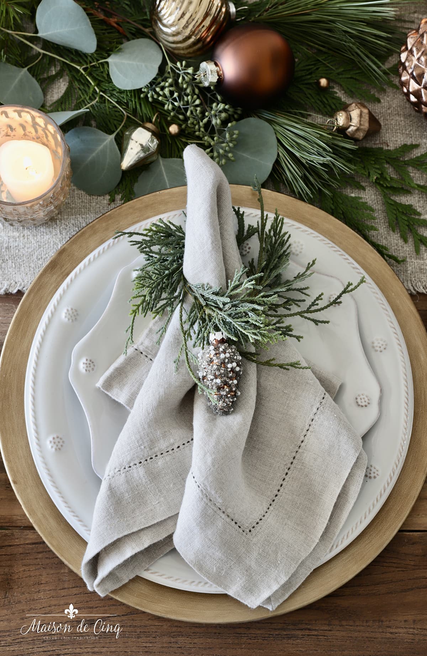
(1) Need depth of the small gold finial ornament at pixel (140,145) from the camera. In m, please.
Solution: The image puts the small gold finial ornament at pixel (140,145) at a depth of 0.547 meters.
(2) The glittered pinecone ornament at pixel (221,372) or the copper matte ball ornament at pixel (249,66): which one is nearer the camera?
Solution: When the glittered pinecone ornament at pixel (221,372) and the copper matte ball ornament at pixel (249,66) are compared by distance to the camera, the closer is the glittered pinecone ornament.
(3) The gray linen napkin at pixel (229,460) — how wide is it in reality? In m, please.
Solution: The span of the gray linen napkin at pixel (229,460) from edge to edge is 0.176 meters.
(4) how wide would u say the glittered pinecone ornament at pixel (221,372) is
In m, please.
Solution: For the glittered pinecone ornament at pixel (221,372), the width is 0.029 meters.
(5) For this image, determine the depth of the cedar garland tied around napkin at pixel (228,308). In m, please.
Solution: Along the camera's viewing axis, the cedar garland tied around napkin at pixel (228,308) is 0.445 meters out.
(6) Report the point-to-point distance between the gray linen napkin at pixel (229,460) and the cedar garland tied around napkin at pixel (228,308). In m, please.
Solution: From the gray linen napkin at pixel (229,460) to the cedar garland tied around napkin at pixel (228,308) it is 0.104 meters.
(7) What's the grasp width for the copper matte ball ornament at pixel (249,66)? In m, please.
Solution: To grasp the copper matte ball ornament at pixel (249,66), the gripper must open about 0.067 meters.
